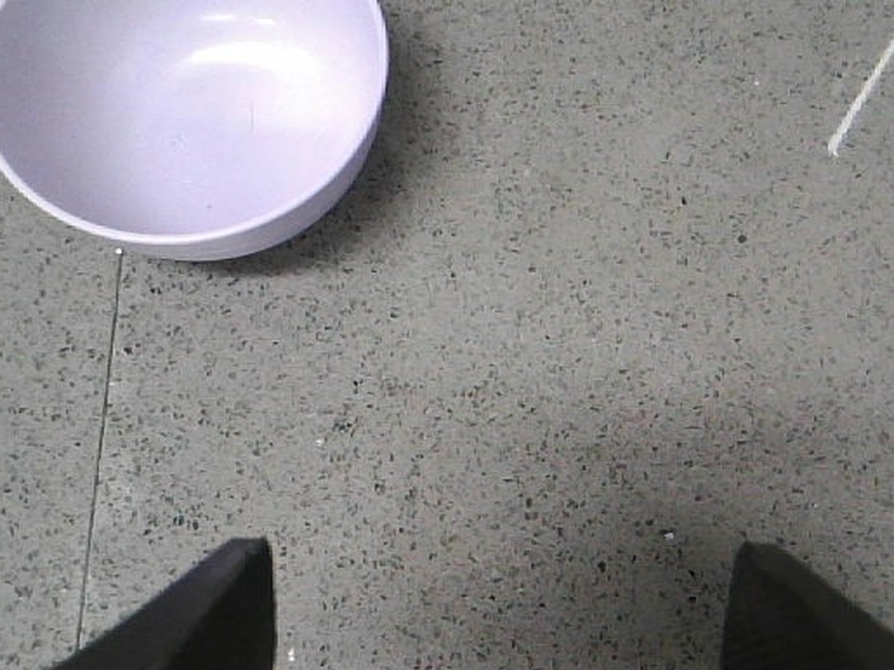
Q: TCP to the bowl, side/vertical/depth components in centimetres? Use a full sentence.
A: From the current fingertip position, the bowl is reached by moving 11.5 cm to the left, 4.5 cm up and 24.4 cm forward.
